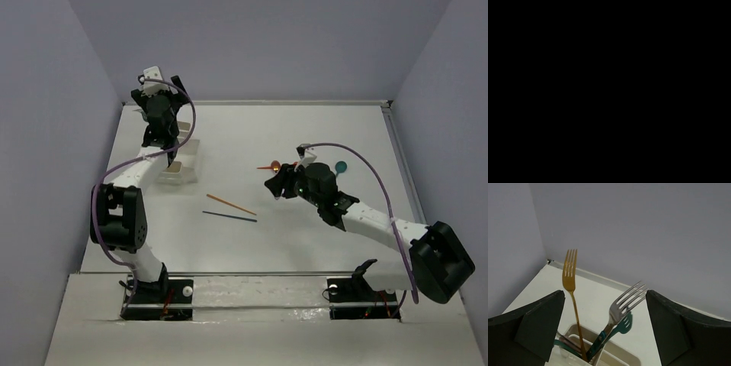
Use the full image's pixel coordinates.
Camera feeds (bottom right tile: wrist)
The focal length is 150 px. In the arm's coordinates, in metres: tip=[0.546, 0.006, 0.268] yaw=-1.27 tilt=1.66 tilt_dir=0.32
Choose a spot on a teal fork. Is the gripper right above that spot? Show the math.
Teal fork: at (625, 324)
Spot straight below the gripper: (594, 339)
Error right in the picture ≈ 0.035 m
Error up in the picture ≈ -0.002 m
Picture right, in the arm's axes = (cos(yaw), sin(yaw)) = (cos(-1.27), sin(-1.27)) = (0.296, -0.955)
Picture up, in the arm's axes = (-sin(yaw), cos(yaw)) = (0.955, 0.296)
Move = error right × picture right + error up × picture up = 0.035 × (0.296, -0.955) + (-0.002) × (0.955, 0.296) = (0.008, -0.034) m
Target = tip + move = (0.546, 0.006) + (0.008, -0.034) = (0.554, -0.028) m
Length of the move = √(0.008² + (-0.034)²) = 0.035 m
Lined up (within 0.02 m)? 0.035 ≥ 0.02, so no
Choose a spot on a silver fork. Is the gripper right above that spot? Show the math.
Silver fork: at (616, 312)
Spot straight below the gripper: (594, 339)
Error right in the picture ≈ 0.021 m
Error up in the picture ≈ 0.008 m
Picture right, in the arm's axes = (cos(yaw), sin(yaw)) = (cos(-1.27), sin(-1.27)) = (0.296, -0.955)
Picture up, in the arm's axes = (-sin(yaw), cos(yaw)) = (0.955, 0.296)
Move = error right × picture right + error up × picture up = 0.021 × (0.296, -0.955) + 0.008 × (0.955, 0.296) = (0.014, -0.018) m
Target = tip + move = (0.546, 0.006) + (0.014, -0.018) = (0.560, -0.012) m
Length of the move = √(0.014² + (-0.018)²) = 0.023 m
Lined up (within 0.02 m)? 0.023 ≥ 0.02, so no
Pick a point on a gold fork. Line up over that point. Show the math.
Gold fork: at (569, 274)
Spot straight below the gripper: (594, 339)
Error right in the picture ≈ -0.046 m
Error up in the picture ≈ 0.056 m
Picture right, in the arm's axes = (cos(yaw), sin(yaw)) = (cos(-1.27), sin(-1.27)) = (0.296, -0.955)
Picture up, in the arm's axes = (-sin(yaw), cos(yaw)) = (0.955, 0.296)
Move = error right × picture right + error up × picture up = -0.046 × (0.296, -0.955) + 0.056 × (0.955, 0.296) = (0.040, 0.061) m
Target = tip + move = (0.546, 0.006) + (0.040, 0.061) = (0.586, 0.067) m
Length of the move = √(0.040² + 0.061²) = 0.073 m
Lined up before the move (within 0.02 m)? 0.073 ≥ 0.02, so no
